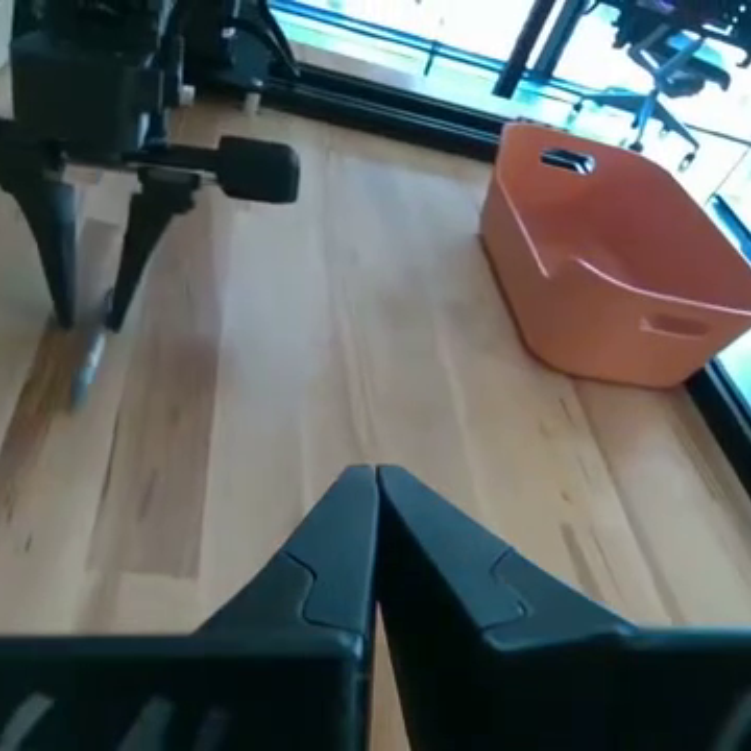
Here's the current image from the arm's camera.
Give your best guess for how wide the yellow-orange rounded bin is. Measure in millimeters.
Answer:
211
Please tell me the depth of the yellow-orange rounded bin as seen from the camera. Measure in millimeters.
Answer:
387
